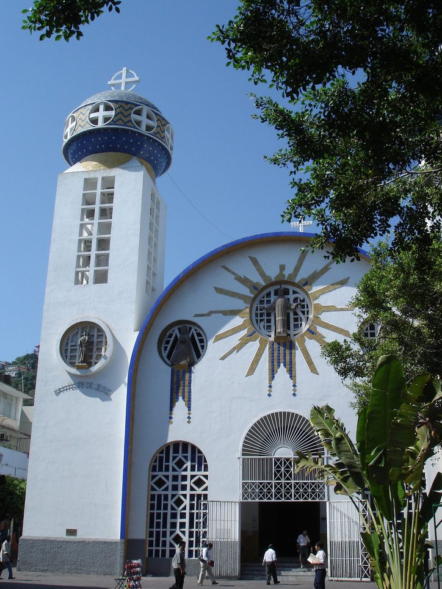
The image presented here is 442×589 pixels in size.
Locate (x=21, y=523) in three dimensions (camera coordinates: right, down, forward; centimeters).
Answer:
(-875, 1005, 2836)

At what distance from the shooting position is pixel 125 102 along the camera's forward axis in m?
20.6

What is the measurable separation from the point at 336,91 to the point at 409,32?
115 cm

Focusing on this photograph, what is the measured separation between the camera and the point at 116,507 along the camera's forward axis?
56.0ft

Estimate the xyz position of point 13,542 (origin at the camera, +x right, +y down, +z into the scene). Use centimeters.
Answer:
(-790, 947, 2463)

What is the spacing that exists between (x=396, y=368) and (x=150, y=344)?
34.6 ft

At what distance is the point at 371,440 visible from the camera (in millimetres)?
9015

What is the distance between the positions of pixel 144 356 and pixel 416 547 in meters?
10.8

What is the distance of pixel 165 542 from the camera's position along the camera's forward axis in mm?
16734

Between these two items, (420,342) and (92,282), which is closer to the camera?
(420,342)

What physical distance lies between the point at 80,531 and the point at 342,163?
41.3 ft

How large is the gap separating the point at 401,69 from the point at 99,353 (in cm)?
1313

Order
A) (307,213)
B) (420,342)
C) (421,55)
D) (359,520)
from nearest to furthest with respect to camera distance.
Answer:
(421,55) → (307,213) → (420,342) → (359,520)

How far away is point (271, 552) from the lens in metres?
15.1

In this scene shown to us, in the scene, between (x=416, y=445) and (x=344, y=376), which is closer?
(x=416, y=445)

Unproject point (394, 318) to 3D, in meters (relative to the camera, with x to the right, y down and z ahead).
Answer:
(3.26, 0.46, 12.17)

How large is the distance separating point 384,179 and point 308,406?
9383mm

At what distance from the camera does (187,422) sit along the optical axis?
17548mm

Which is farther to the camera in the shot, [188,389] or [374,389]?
[188,389]

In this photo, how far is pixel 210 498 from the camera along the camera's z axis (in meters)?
16.7

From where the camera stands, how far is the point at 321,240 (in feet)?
30.9

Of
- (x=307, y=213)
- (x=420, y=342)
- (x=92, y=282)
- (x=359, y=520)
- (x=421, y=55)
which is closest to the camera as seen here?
(x=421, y=55)

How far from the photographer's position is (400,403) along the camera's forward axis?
9060mm
